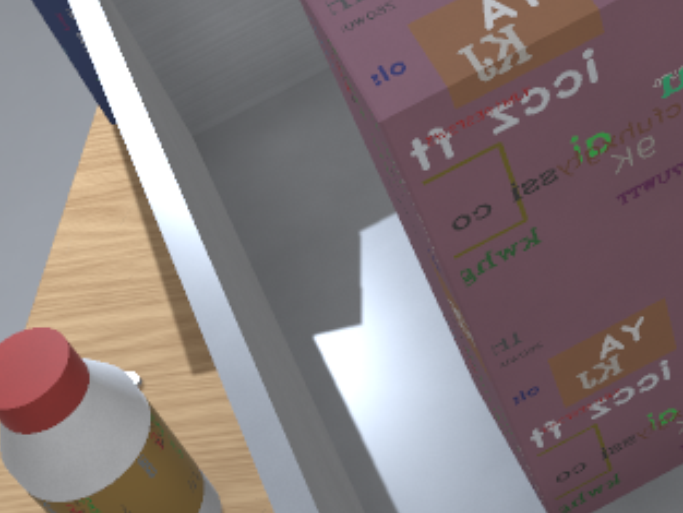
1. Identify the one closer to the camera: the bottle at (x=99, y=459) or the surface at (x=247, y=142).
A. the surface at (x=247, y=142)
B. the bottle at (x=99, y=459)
B. the bottle at (x=99, y=459)
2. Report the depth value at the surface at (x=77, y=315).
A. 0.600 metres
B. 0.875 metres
A. 0.600 metres
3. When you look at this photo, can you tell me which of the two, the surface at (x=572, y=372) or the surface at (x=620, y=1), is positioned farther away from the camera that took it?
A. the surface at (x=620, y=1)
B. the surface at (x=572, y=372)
B. the surface at (x=572, y=372)
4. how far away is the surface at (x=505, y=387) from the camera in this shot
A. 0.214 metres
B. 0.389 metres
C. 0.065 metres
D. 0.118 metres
B. 0.389 metres
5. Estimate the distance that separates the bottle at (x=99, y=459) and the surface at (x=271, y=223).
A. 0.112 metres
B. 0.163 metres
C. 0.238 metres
B. 0.163 metres
